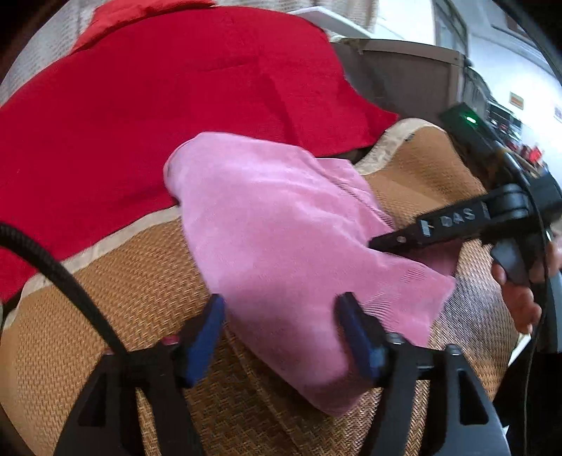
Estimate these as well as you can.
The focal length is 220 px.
In this image, the depth of the red blanket at [158, 87] is roughly 280 millimetres.
When the spot at [280, 321] and the woven straw mat at [116, 280] are compared by distance to the camera, the closer is the spot at [280, 321].
The real-world distance between the woven straw mat at [116, 280] and the red blanket at [158, 87] is approximately 349 millimetres.
Of the spot at [263, 402] and the spot at [211, 61], the one farther from the camera is the spot at [211, 61].
Seen from the camera, the spot at [364, 361] lies at a depth of 70 millimetres.
The estimated depth of the spot at [240, 134] from the camera is 352 millimetres.
The spot at [232, 179] sits 167 millimetres from the camera.
